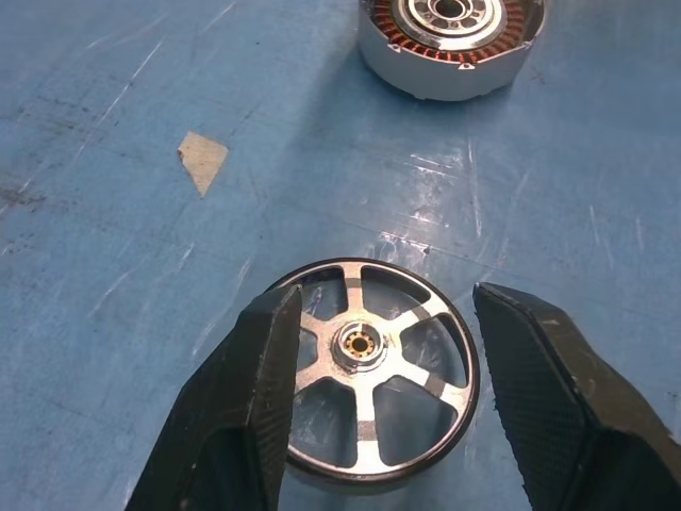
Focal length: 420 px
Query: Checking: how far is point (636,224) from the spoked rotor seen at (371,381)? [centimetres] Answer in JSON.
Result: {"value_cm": 14.9}
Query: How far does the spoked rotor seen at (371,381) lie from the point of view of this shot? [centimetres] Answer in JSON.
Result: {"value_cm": 14.0}
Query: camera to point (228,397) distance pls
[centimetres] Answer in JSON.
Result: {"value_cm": 6.5}
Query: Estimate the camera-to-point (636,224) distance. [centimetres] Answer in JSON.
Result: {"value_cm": 19.3}
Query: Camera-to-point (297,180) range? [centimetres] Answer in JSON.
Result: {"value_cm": 20.0}
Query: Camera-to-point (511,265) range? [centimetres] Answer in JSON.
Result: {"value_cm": 18.4}
